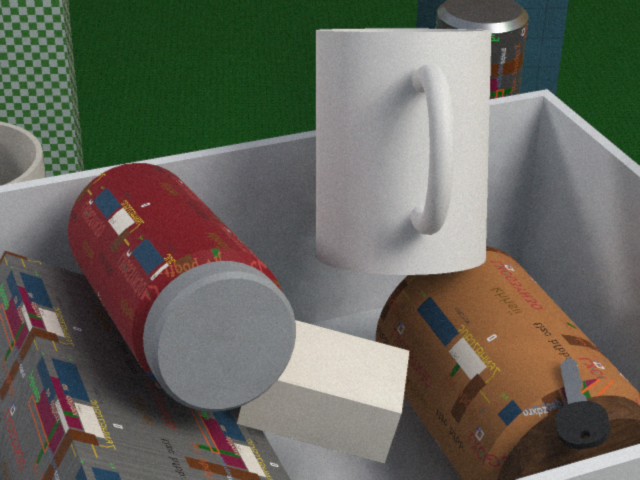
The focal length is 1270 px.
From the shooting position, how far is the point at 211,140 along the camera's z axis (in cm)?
280.9

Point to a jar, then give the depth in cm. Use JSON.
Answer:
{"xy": [181, 288], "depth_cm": 46.2}

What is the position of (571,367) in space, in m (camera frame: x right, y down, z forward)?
(0.105, 0.053, 0.530)

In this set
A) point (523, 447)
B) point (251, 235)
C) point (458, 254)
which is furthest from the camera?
point (251, 235)

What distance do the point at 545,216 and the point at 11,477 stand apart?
1.119ft

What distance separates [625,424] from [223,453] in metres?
0.166

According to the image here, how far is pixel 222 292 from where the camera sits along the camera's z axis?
0.465 meters

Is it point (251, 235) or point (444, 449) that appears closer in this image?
point (444, 449)

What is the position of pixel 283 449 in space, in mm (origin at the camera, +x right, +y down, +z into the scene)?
(-18, 101, 614)

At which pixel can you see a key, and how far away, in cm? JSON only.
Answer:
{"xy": [580, 413], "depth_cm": 51.2}

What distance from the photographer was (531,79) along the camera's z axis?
1.993m

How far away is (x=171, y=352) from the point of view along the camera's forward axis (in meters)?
0.465

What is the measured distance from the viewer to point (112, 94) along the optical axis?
2983 millimetres

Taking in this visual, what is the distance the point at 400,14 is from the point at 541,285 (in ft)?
9.068

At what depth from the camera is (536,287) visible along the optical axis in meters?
0.599

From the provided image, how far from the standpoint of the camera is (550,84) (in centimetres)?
200.0

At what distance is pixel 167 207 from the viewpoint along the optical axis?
1.716 ft

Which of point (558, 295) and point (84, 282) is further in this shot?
point (558, 295)

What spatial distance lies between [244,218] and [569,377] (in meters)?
0.195
